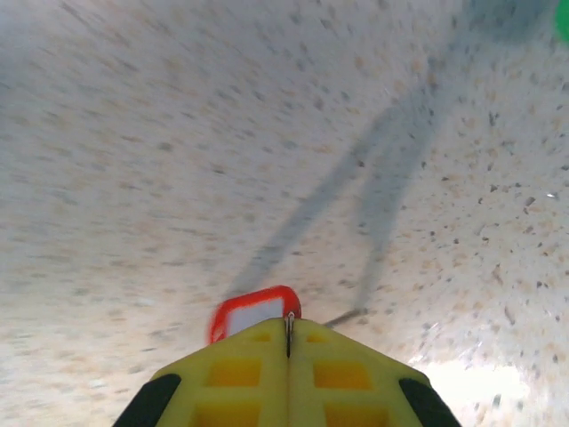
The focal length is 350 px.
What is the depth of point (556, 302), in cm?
11.7
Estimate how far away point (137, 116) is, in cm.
14.1
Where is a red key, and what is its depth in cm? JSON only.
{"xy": [253, 313], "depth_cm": 12.7}
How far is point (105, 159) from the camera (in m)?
0.14
